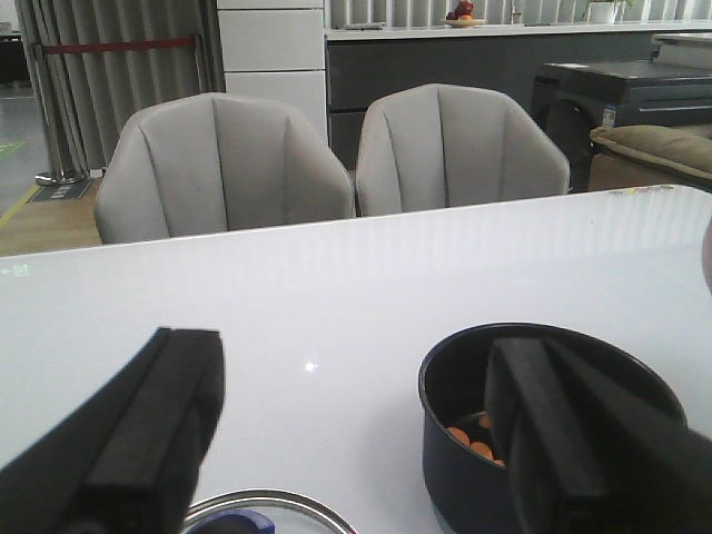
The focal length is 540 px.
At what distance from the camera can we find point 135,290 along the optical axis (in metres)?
0.70

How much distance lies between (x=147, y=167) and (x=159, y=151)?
0.140ft

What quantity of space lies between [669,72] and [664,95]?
175 millimetres

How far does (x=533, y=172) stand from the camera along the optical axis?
1.22m

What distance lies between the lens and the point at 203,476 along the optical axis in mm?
420

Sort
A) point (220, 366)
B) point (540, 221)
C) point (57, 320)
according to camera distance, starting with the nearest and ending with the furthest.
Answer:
point (220, 366), point (57, 320), point (540, 221)

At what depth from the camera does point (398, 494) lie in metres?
0.40

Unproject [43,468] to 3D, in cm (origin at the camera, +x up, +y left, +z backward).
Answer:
(-2.8, 3.9, -6.9)

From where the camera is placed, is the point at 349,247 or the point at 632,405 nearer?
the point at 632,405

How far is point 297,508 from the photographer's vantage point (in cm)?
38.8

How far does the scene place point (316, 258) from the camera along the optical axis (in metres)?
0.79

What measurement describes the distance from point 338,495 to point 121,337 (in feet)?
1.08

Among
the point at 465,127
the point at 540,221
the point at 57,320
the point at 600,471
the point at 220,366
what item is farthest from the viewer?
the point at 465,127

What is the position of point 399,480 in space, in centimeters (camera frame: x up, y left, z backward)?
(-17.8, -3.2, -41.1)

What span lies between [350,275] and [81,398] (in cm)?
34.9

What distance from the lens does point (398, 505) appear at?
390 mm

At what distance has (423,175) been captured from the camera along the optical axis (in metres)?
1.25

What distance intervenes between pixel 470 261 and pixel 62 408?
0.52 meters

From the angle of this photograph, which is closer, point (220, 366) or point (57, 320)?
point (220, 366)

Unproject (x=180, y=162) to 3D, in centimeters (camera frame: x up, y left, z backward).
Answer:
(16.0, 35.5, -110.5)

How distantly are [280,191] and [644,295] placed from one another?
0.72 metres

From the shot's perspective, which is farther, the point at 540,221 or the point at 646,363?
the point at 540,221

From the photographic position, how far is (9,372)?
1.807ft
